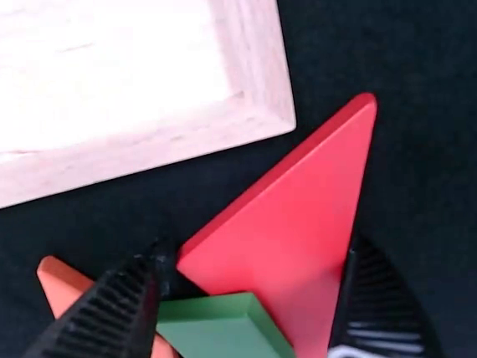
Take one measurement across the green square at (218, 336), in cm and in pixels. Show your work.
Actual size ~ 3.9 cm
Edges: (162, 336), (284, 336)
Size in the image = 284 - 162 = 122 px
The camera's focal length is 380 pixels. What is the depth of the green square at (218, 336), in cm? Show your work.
Distance from the camera = focal length * actual size / size in the image = 380 * 3.9 / 122 = 12.1 cm
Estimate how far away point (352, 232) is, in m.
0.118
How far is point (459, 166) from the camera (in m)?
0.108
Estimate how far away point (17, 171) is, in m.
0.106
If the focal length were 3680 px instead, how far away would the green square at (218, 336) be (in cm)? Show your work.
Distance from the camera = focal length * actual size / size in the image = 3680 * 3.9 / 122 = 117.6 cm
